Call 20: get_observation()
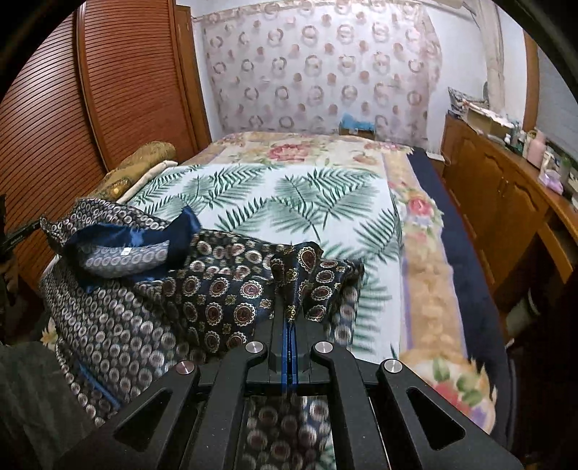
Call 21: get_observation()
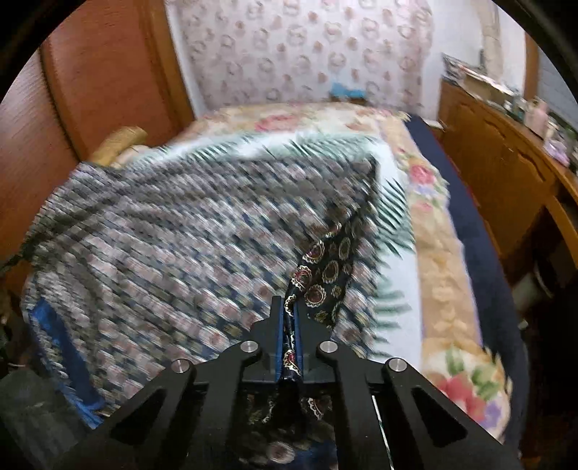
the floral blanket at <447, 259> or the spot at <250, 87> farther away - the spot at <250, 87>
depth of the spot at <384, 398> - 6.1 cm
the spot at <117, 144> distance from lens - 45.8 cm
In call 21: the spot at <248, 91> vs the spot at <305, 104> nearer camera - the spot at <305, 104>
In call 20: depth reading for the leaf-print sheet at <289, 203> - 36.1 cm
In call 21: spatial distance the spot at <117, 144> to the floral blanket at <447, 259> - 96.2 cm
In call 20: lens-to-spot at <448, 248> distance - 62.9 cm
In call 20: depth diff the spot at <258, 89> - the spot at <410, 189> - 96.4 cm
